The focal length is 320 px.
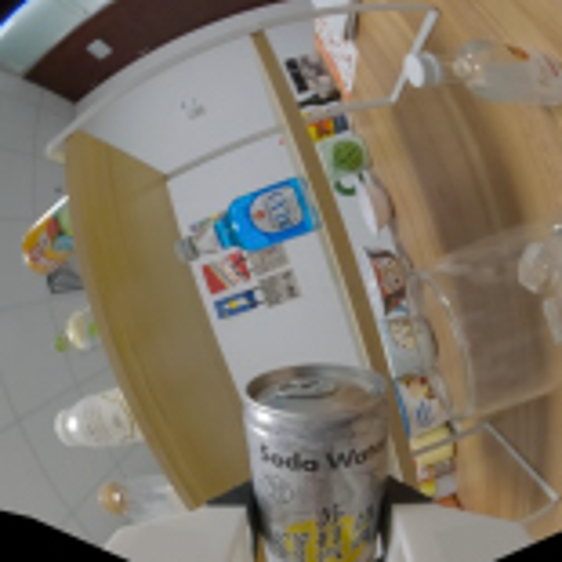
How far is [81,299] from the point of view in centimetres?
203.7

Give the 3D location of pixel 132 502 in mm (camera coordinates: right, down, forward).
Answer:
(-155, 208, 228)

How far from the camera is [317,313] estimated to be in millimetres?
2023

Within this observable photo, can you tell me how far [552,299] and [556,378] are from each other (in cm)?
3.2

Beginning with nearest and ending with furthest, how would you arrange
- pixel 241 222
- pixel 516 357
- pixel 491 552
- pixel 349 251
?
pixel 491 552
pixel 516 357
pixel 349 251
pixel 241 222

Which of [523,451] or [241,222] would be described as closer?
[241,222]

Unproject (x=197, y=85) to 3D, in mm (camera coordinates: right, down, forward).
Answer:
(-687, -1569, 2077)

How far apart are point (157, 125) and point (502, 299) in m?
2.62

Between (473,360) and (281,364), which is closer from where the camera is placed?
(473,360)

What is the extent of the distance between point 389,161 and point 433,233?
0.509 ft

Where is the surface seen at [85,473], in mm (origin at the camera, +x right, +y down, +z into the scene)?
(-1214, 1067, 1341)

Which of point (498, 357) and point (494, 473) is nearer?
point (498, 357)

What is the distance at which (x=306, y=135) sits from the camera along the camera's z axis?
0.17 metres

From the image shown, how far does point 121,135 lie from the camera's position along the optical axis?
2184 mm

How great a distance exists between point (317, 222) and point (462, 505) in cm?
80.8

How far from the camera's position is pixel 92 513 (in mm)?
1189

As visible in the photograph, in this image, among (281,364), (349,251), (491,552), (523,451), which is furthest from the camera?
(281,364)

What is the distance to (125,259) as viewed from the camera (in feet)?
0.81

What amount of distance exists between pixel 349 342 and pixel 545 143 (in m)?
1.96

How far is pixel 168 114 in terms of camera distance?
2.12 meters

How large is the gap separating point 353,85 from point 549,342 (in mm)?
562

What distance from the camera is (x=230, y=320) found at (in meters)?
2.10

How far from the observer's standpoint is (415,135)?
34.5 cm
